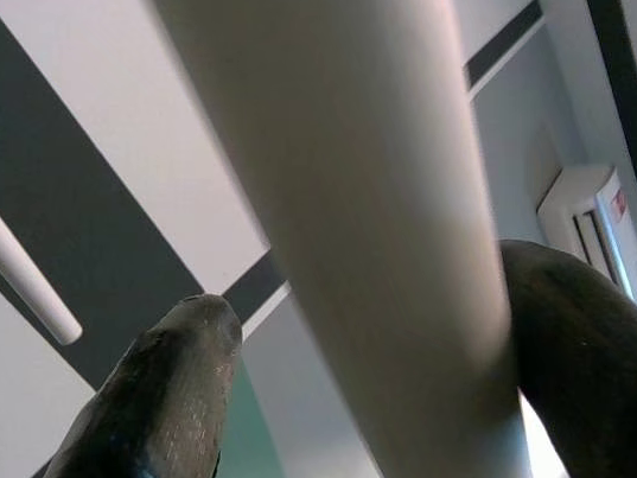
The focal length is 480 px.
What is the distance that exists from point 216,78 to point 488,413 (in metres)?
0.067

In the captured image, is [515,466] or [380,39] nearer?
[380,39]

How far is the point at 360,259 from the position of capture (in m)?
0.068

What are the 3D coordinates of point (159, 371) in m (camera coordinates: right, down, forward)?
(-0.022, 0.019, 0.068)

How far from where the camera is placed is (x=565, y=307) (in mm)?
70

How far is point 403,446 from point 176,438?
0.137 ft

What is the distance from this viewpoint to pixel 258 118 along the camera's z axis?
6.2 cm

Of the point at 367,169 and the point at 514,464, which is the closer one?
the point at 367,169

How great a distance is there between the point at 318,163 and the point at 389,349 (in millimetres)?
32

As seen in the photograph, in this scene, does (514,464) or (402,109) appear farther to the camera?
(514,464)

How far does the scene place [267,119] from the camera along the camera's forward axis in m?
0.061

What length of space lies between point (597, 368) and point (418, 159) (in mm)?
36

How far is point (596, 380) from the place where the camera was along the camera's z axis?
6.5 cm

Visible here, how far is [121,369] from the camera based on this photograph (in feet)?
0.230

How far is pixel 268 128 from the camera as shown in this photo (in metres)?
0.062

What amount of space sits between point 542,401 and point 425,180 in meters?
0.042

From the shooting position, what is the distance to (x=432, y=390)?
0.077 m

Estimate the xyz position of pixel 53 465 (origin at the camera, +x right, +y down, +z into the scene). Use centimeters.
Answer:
(-3.4, 2.9, 6.1)

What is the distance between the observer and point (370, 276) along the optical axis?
69mm

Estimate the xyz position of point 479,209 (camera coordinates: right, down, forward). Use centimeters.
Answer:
(2.4, -0.4, 7.1)
